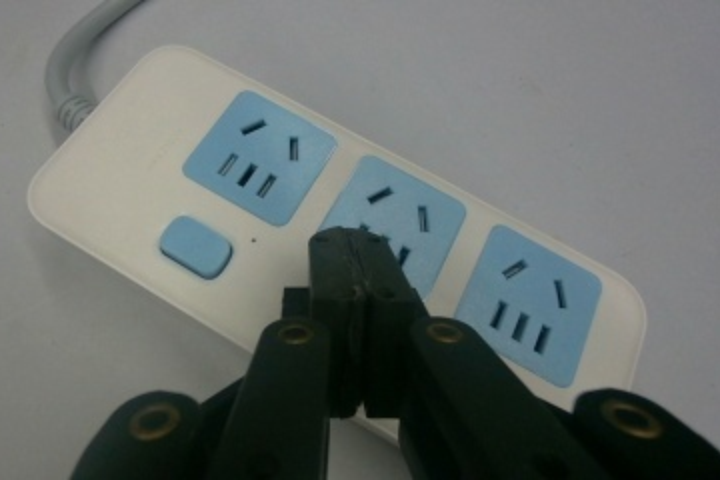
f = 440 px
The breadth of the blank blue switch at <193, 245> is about 11 mm.
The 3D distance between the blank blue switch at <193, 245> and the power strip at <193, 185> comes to 18 mm.
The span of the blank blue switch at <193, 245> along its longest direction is 19 mm.
